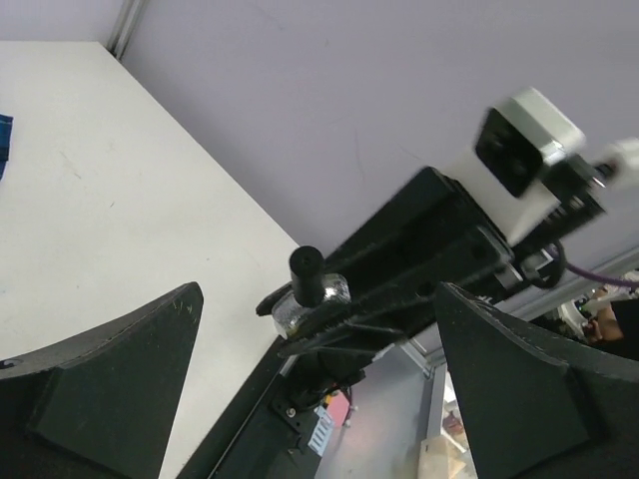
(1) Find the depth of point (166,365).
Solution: approximately 11.5 centimeters
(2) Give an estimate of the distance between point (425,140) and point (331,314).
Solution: approximately 61.1 centimeters
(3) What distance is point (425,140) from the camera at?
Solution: approximately 73.2 centimeters
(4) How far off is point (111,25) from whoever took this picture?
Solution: approximately 82.2 centimeters
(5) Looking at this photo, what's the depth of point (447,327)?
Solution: approximately 13.5 centimeters
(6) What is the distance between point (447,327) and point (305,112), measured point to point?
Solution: approximately 72.4 centimeters
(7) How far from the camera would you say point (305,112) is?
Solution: approximately 79.0 centimeters
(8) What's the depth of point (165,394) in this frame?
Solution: approximately 11.5 centimeters
